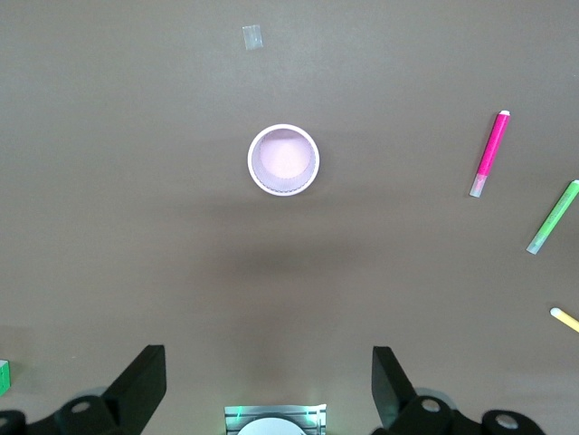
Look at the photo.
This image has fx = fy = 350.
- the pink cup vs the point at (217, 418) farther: the point at (217, 418)
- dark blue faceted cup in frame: no
